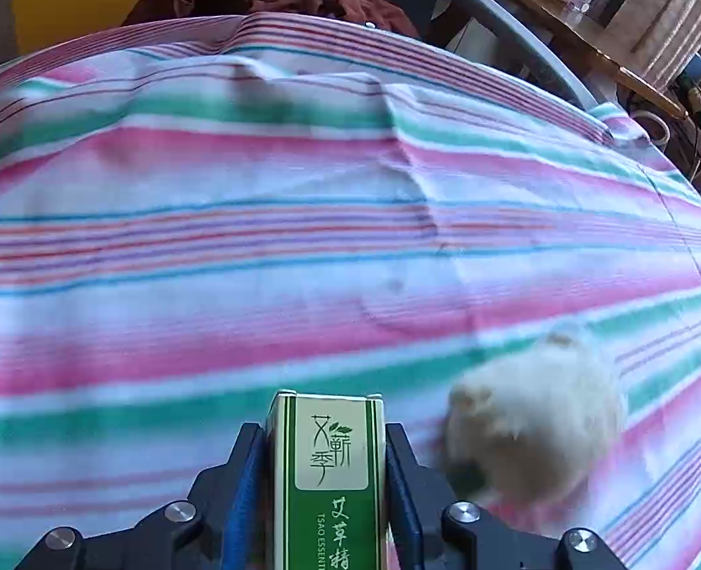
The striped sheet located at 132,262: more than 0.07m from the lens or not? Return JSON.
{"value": true}
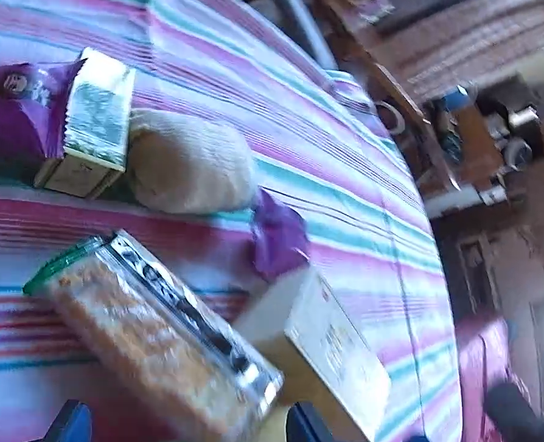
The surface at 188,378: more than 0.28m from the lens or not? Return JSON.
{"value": false}
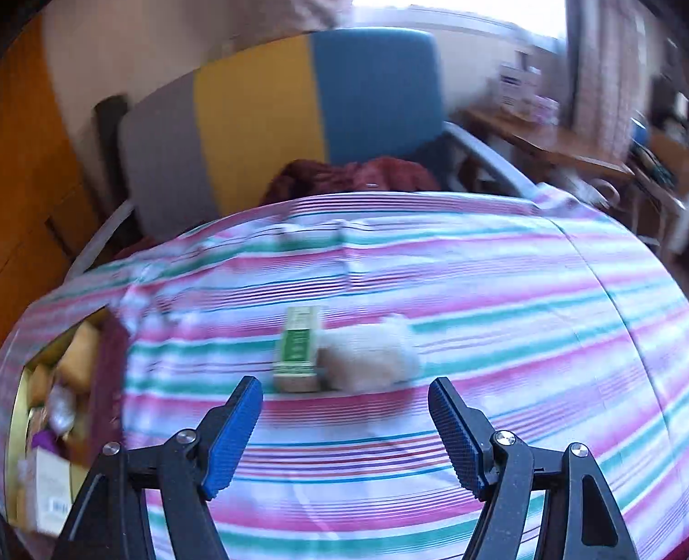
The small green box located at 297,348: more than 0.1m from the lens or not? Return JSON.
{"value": true}
